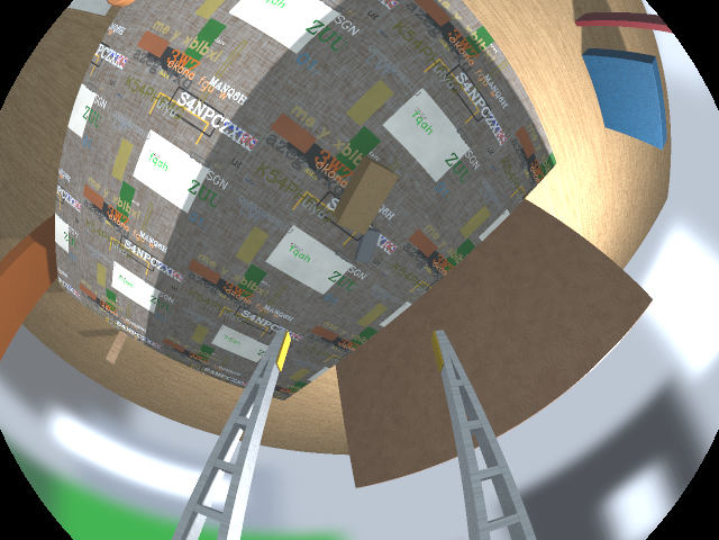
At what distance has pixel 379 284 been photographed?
0.455 metres

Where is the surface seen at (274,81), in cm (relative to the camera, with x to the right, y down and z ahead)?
(-10.7, -23.8, 23.2)

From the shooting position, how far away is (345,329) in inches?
20.22

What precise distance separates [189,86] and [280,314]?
1.391 feet

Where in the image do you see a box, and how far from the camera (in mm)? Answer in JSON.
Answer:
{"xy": [364, 195], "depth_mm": 298}

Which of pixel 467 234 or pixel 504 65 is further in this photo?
pixel 467 234

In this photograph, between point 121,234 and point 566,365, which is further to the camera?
point 566,365

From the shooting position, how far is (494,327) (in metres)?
0.577

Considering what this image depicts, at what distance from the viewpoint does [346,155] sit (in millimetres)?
311

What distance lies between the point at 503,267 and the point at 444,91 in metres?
0.542

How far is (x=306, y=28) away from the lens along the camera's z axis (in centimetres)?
19.5

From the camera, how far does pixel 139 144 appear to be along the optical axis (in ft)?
0.732

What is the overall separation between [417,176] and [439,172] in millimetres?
38

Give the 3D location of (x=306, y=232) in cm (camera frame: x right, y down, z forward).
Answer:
(-8.2, -5.8, 36.8)

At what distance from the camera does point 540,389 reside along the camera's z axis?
40.1cm

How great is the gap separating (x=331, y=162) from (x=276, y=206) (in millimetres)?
102

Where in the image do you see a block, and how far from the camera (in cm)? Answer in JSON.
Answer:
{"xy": [367, 245], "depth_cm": 38.4}

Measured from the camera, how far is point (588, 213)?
158.3 cm

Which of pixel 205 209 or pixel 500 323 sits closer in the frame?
pixel 205 209
